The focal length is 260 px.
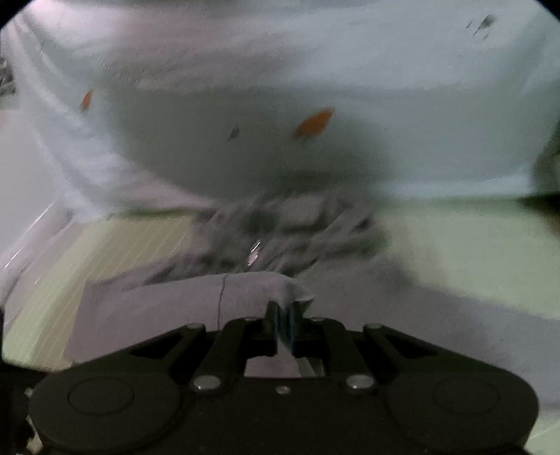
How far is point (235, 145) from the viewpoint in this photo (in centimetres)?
36.1

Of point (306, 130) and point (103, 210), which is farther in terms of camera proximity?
point (103, 210)

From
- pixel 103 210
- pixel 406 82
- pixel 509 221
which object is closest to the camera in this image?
pixel 406 82

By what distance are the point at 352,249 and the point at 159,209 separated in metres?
0.390

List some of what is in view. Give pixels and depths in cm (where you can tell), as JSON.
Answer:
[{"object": "bunched hood", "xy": [280, 228], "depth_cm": 33.3}, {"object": "grey sweatshirt", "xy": [168, 308]}]

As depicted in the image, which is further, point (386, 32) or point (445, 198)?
point (445, 198)

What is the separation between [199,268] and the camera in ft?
1.008

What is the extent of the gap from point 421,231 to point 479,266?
9.8 cm

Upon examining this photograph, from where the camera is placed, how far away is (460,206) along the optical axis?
0.352 meters

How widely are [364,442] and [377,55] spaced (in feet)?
1.077

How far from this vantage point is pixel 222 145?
1.195ft

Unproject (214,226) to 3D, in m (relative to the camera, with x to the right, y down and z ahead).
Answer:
(-0.092, -0.020, 0.322)

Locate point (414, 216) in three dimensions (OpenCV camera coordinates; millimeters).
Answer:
(192, -40, 354)

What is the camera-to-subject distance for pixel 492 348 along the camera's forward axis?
0.593ft

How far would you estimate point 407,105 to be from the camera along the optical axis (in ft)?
0.881

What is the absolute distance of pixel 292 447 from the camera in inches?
1.43

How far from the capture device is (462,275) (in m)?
0.257

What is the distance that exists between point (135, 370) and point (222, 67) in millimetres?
328
